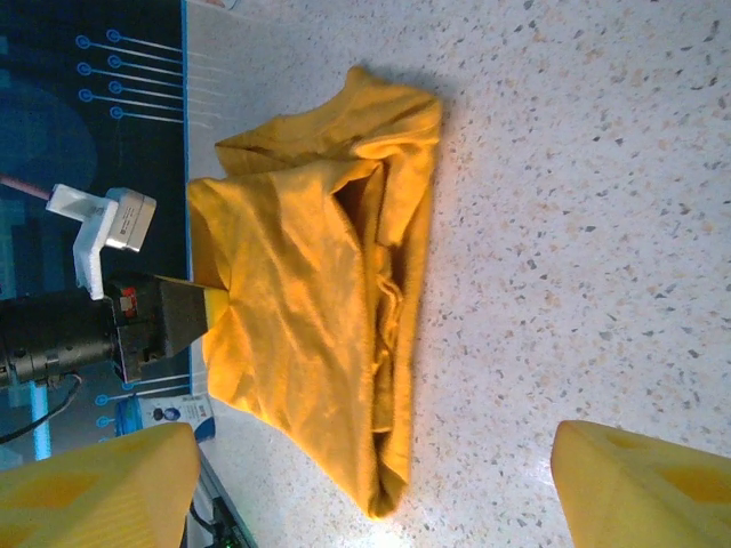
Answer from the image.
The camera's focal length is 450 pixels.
The 3D distance between the yellow t-shirt seen at 308,308 and the spot at pixel 103,373 comes to 56.4 cm.
Comparing how far the spot at pixel 314,240 and the spot at pixel 427,54 are from the camera, the farther is the spot at pixel 314,240.
Comparing how far the yellow t-shirt seen at 308,308 and the spot at pixel 467,180 are from the camera, the farther is the yellow t-shirt seen at 308,308.
Along the camera's viewing axis, the spot at pixel 632,241 is 15.1 cm out.
The camera is separated from the spot at pixel 103,373 by 70.1 cm.
The camera is separated from the spot at pixel 305,74 by 34.2 cm.
From where the picture was taken, the spot at pixel 79,481 is about 6.9 cm away.
A string stretched from the spot at pixel 79,481 to the spot at pixel 427,54 would measure 23.1 cm.
